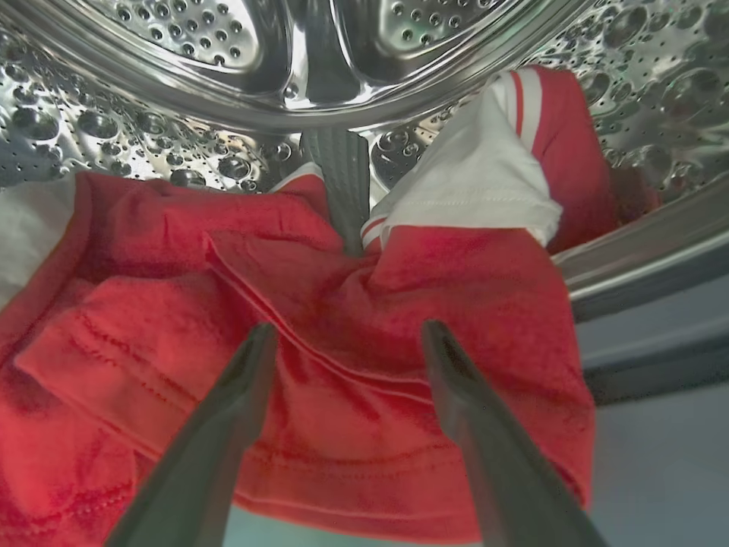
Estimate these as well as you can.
Input: Depth estimate for the spot at (254, 33), please. Use centimetres. A rough figure will do.
Output: 28
Input: I want to know how far the spot at (339, 143) is from the camera. Use centimetres. A rough figure will do.
Output: 28
Input: How far from the camera would you say the spot at (460, 54) is? Use centimetres. A rough figure will do.
Output: 30
